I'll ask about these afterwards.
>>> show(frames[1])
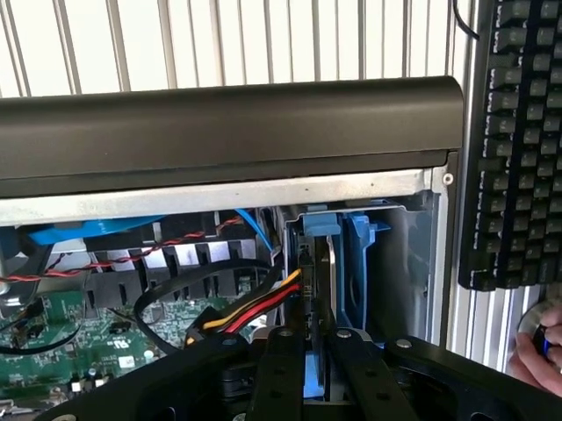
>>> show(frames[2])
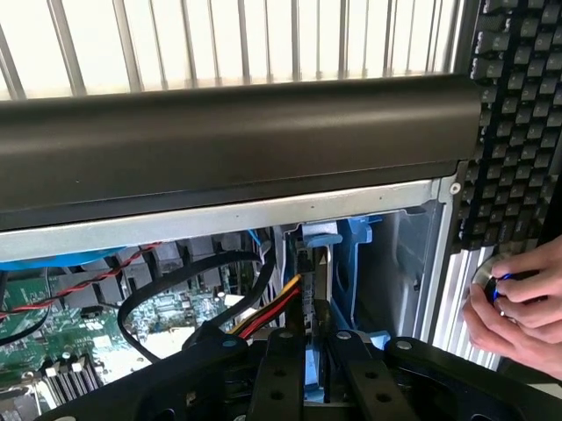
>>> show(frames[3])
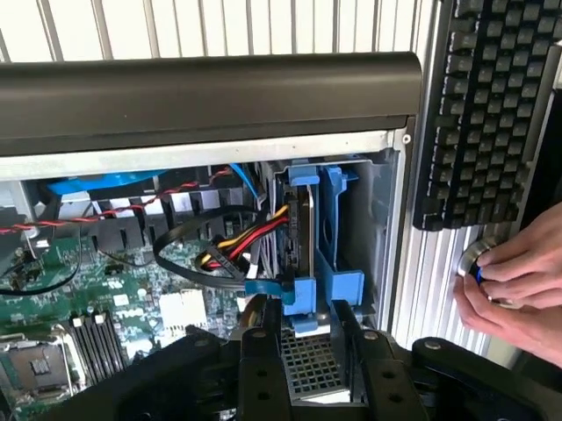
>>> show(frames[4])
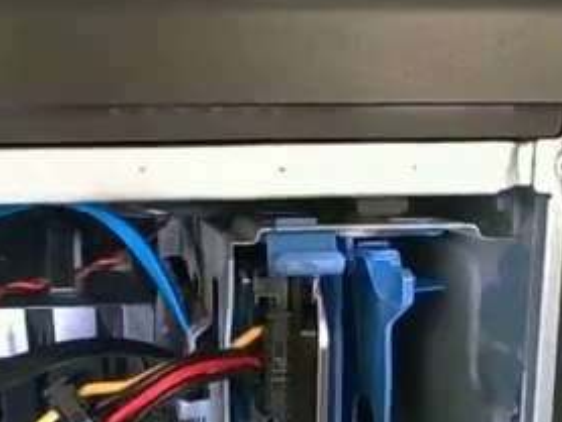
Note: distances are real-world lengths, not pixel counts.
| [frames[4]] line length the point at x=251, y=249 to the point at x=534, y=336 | 0.067 metres. |
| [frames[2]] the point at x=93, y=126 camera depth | 0.106 metres. |
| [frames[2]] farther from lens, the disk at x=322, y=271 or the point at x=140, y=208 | The disk at x=322, y=271. |
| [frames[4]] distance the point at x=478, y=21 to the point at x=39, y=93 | 0.091 metres. |
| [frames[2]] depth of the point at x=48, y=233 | 0.114 metres. |
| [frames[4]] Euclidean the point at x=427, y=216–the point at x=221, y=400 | 0.077 metres. |
